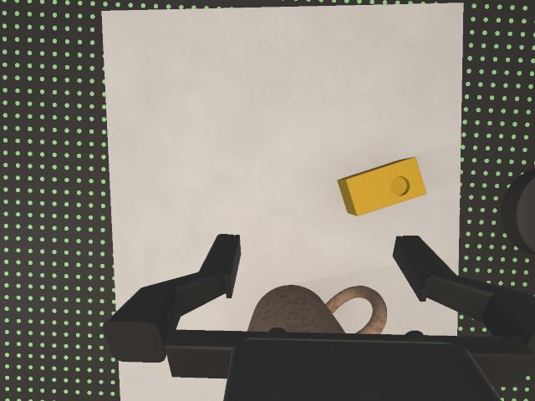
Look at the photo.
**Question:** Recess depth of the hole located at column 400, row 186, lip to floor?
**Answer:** Around 0.6 cm

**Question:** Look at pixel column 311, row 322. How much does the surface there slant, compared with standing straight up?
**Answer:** Around 2°

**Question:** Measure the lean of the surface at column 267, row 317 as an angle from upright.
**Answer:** Around 3°

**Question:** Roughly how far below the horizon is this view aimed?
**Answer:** Around 87°

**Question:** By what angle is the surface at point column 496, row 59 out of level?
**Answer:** Around 0°

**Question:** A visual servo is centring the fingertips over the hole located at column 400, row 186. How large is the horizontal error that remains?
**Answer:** Around 9.6 cm

